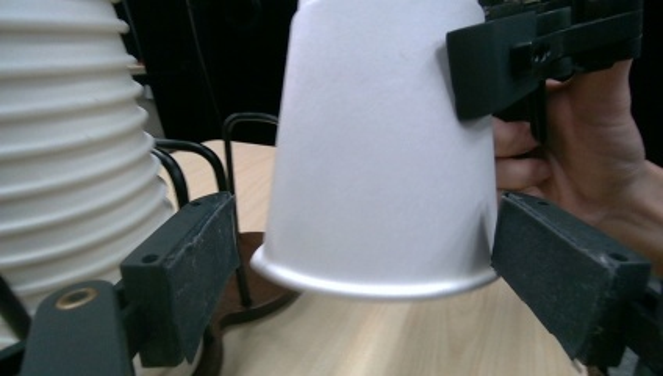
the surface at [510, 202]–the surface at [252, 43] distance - 59.3 inches.
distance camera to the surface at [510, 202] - 3.4 inches.
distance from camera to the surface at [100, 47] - 4.8 inches.
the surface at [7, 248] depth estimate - 4.6 inches.
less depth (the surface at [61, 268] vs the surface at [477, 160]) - The surface at [477, 160].
